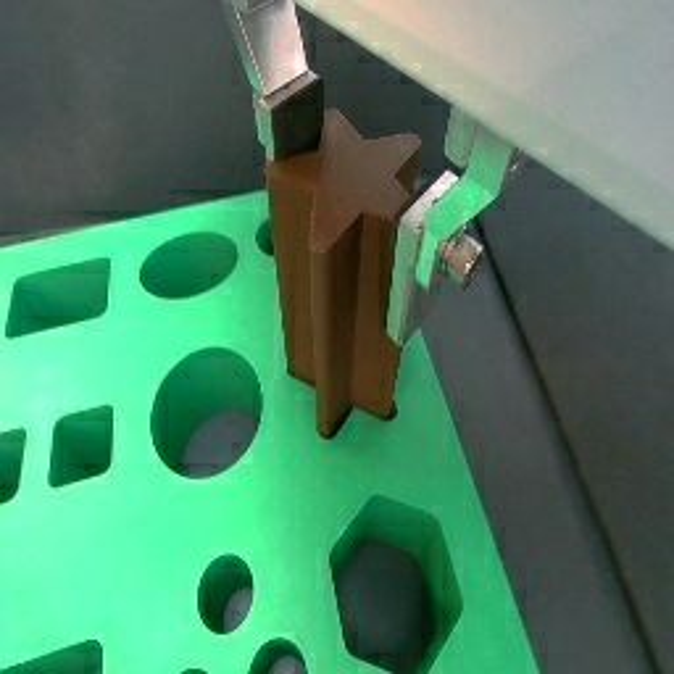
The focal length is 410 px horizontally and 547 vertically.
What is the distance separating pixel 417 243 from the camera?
11.2cm

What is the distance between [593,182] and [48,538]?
0.207 metres

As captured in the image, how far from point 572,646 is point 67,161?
39.0 cm

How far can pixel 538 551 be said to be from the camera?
0.707 ft

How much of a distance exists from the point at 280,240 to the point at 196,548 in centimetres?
10.0

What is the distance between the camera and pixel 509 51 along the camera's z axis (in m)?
0.069

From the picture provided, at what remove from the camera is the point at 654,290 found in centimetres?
21.9

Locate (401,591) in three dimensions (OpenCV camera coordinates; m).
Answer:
(0.036, 0.095, 0.202)

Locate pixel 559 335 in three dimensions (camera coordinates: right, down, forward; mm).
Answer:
(142, -1, 252)

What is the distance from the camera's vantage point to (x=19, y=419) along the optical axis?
0.631 ft

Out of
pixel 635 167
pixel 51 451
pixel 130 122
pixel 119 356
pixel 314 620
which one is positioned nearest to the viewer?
pixel 635 167

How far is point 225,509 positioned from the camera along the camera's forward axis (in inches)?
6.86

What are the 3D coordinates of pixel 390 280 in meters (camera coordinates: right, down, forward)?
(0.020, -0.014, 0.133)

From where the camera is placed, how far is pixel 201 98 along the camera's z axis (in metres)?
0.293

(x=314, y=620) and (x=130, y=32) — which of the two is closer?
(x=314, y=620)

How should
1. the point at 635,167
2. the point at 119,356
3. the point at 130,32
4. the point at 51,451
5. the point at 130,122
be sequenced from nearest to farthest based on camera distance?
1. the point at 635,167
2. the point at 51,451
3. the point at 119,356
4. the point at 130,32
5. the point at 130,122

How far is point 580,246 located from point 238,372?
215 mm

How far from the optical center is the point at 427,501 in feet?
0.578

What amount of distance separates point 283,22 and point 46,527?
0.572ft

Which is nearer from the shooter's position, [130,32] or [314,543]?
[314,543]

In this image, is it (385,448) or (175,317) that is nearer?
(385,448)

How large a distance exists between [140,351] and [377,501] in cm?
13.1

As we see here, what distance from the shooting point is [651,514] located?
20.1 centimetres
